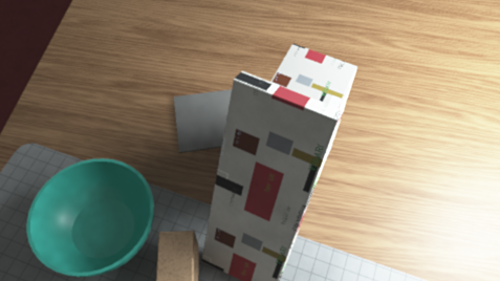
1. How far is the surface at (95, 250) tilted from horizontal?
Around 3 degrees.
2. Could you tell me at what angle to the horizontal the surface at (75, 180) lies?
Around 65 degrees.
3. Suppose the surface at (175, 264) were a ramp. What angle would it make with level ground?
Around 0 degrees.
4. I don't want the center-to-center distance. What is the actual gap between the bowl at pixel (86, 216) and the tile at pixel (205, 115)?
Around 0.063 metres.
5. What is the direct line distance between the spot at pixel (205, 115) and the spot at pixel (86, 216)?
Around 0.168 metres.
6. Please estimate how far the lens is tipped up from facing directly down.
Around 31 degrees.
